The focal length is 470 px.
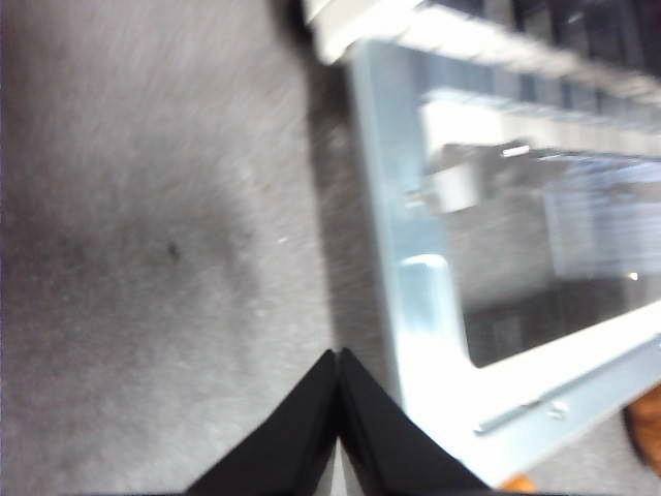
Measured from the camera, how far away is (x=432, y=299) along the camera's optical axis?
0.159m

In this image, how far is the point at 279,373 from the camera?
172 mm

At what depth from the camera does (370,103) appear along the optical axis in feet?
0.513

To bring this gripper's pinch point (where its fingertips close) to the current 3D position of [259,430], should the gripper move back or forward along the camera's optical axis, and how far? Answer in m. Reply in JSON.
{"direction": "back", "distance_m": 0.039}

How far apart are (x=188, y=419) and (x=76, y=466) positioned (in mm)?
32

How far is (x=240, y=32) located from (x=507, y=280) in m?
0.182

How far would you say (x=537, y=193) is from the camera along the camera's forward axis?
11.18 inches

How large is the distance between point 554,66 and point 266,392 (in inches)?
7.77

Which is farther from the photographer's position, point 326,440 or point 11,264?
point 11,264

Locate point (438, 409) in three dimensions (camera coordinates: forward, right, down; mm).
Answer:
(156, 33, 53)

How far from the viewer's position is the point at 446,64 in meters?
0.189

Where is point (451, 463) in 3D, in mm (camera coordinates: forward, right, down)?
(70, 17, 32)

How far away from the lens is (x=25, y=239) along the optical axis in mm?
131

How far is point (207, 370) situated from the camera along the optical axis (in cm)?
15.7

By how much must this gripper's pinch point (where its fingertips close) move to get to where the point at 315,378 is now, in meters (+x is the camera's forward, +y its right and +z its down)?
(-0.020, -0.006, -0.001)

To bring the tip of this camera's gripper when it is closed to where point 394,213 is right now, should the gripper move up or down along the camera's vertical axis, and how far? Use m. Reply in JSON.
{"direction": "up", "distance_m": 0.041}

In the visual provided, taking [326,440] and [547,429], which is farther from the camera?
[547,429]

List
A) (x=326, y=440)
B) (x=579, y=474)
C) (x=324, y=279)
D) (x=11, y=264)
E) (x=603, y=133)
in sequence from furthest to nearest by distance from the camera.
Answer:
(x=603, y=133) > (x=579, y=474) > (x=324, y=279) > (x=11, y=264) > (x=326, y=440)

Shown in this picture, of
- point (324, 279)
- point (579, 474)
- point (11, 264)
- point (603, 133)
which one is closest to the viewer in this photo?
point (11, 264)

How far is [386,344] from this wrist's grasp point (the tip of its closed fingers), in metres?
0.035

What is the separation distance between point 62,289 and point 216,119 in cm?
7.6

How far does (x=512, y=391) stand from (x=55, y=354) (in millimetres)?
161

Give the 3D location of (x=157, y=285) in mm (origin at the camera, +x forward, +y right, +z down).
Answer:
(150, -58, 12)

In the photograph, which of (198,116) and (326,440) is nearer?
(326,440)

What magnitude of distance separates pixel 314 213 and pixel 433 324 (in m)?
0.065

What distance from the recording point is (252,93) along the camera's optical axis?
0.586 ft

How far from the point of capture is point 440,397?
0.157 m
